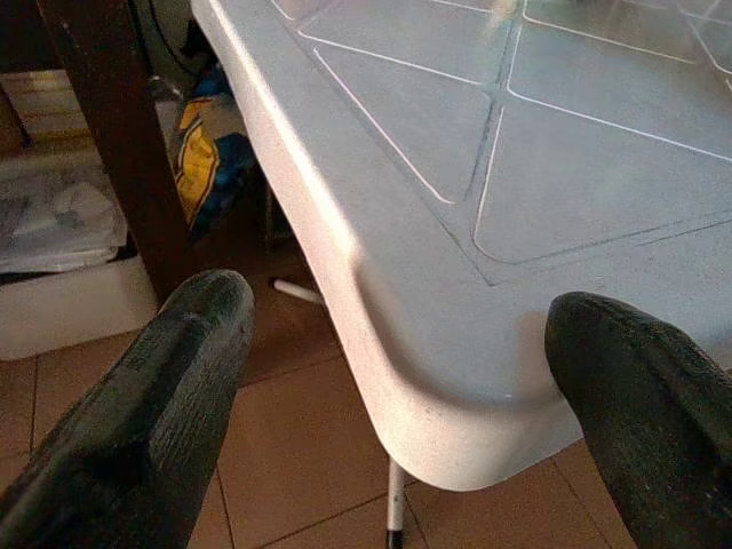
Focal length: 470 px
Q: Where along the depth axis is the spot at pixel (539, 453), counting from the camera? Answer in mm. Number only.
A: 107
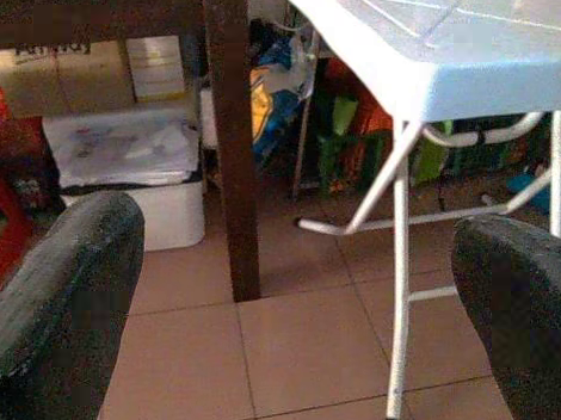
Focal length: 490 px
Q: Where along the depth axis is the spot at pixel (320, 411), counting from the camera? Answer in mm. Number only.
A: 902
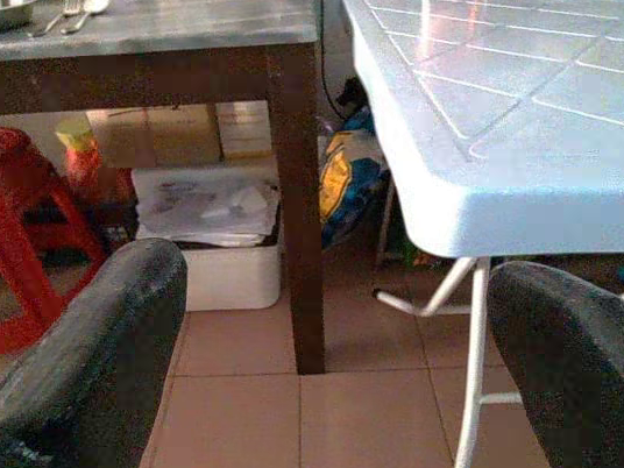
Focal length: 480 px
Q: Where along the depth axis is the spot at pixel (271, 382), counting from the camera? Answer in mm. Number only.
A: 1011
